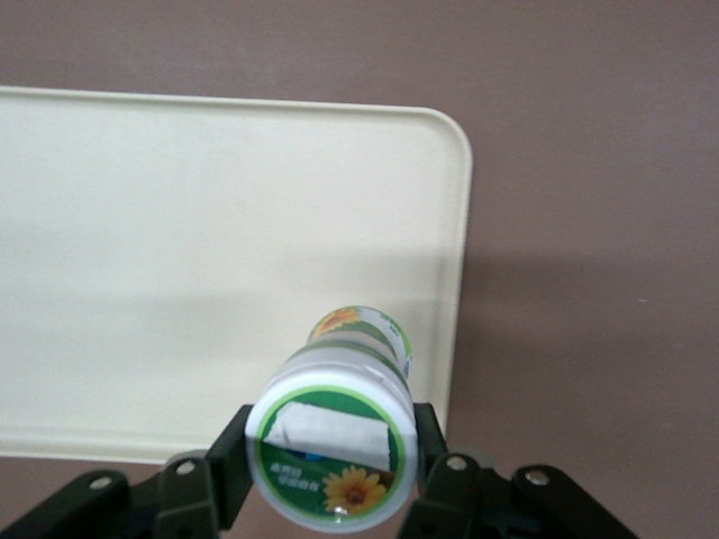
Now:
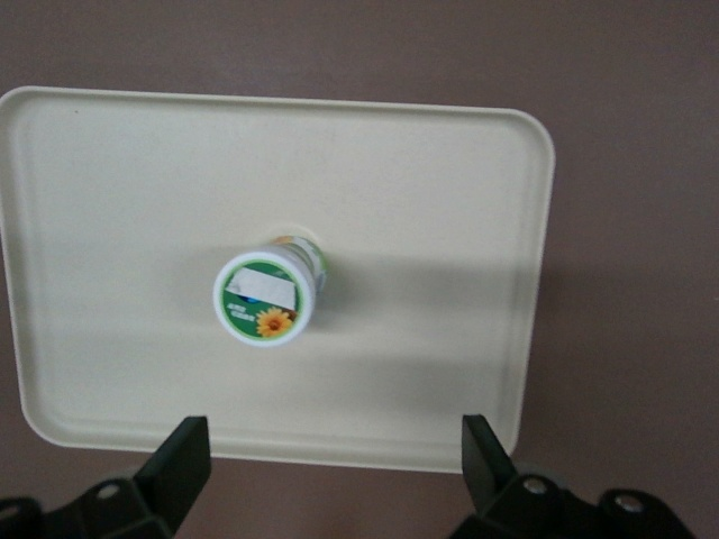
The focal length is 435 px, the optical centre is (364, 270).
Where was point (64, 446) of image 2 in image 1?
out of view
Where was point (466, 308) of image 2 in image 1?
[388, 309]
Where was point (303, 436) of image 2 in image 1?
hidden
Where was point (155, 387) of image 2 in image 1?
[75, 392]
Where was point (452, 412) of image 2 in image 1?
hidden
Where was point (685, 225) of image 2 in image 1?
[604, 225]
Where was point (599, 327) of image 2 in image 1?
[522, 328]
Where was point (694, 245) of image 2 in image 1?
[614, 245]
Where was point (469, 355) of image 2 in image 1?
hidden
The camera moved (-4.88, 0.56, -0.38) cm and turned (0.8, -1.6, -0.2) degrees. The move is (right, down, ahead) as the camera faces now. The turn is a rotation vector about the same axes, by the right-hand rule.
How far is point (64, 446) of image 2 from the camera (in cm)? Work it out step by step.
Match in image 1: out of view, so can't triangulate
Estimated depth: about 34.5 cm
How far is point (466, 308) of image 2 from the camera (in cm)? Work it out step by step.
Match in image 1: (388, 309)
Lens distortion: small
Without the rotation = (388, 309) rotated by (-0.8, 1.6, 0.2) degrees = (400, 315)
Shift in x = 400 - 466 = -66 px
Pixels from centre = 400 - 364 = 36 px
Depth = (focal length * move right - pixels from centre * move ahead) / shift = (435 * (-4.88) - 36 * (-0.38)) / (-66) = (-2122.8 - (-13.68)) / (-66) = -2109.12 / (-66) = 32.0 cm
